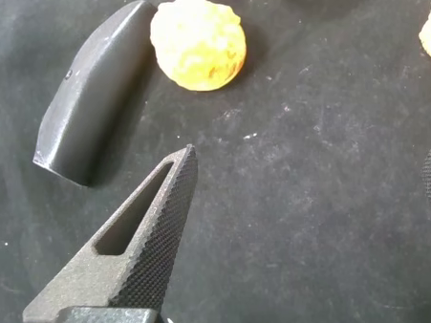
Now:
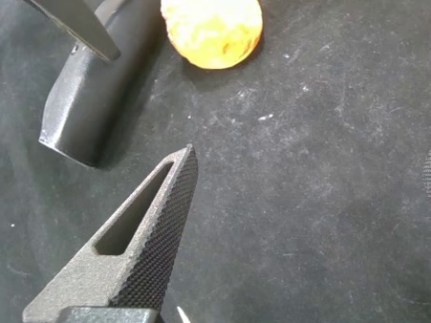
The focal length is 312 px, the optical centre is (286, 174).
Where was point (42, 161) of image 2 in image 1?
[36, 181]
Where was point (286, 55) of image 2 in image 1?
[268, 78]
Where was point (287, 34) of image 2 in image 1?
[269, 58]
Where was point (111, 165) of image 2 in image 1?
[103, 184]
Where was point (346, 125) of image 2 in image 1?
[324, 142]
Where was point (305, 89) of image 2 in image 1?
[286, 109]
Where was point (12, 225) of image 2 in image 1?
[6, 243]
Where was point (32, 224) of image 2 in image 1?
[26, 242]
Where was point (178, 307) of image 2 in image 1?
[168, 319]
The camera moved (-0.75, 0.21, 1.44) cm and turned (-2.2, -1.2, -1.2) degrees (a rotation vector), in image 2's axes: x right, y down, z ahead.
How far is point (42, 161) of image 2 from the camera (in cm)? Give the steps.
Match in image 1: (36, 181)
Lens distortion: small
Corrected for the turn = (36, 181) rotated by (2.2, 1.2, 1.2) degrees = (47, 164)
Disparity in x = 47 - 42 = 5 px, too small to triangulate
Depth by eye ≈ 27.1 cm
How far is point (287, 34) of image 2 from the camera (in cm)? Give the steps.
Match in image 1: (269, 58)
Lens distortion: small
Corrected for the turn = (269, 58) rotated by (2.2, 1.2, 1.2) degrees = (278, 44)
Disparity in y = 44 - 34 = 10 px
Pixels from centre = 44 - 174 = -130 px
Depth = (focal length * move down - pixels from centre * move ahead) / disparity = (312 * 0.21 - (-130) * 1.44) / 10 = (65.52 - (-187.2)) / 10 = 252.72 / 10 = 25.3 cm
